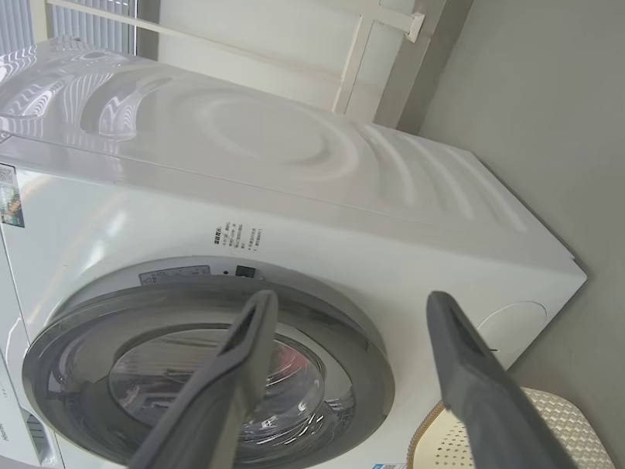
Which is farther from the spot the photo was taken from, the point at (377, 145) or the point at (345, 353)?
The point at (377, 145), by depth.
Tell me which of the point at (332, 405) and the point at (239, 252) is more distant from the lens.
I'd go with the point at (332, 405).
What is the distance between the point at (332, 405) and the point at (377, 145), measured point to point?
Approximately 45.7 centimetres.
How do the point at (508, 196) and the point at (133, 264) compare, which is closer to the camera?
Looks like the point at (133, 264).
Could you check if the point at (483, 105) is closer to the camera than 200 centimetres?
yep
I want to know how far the point at (345, 353) is from the point at (239, 252).
Close to 18.4 centimetres.
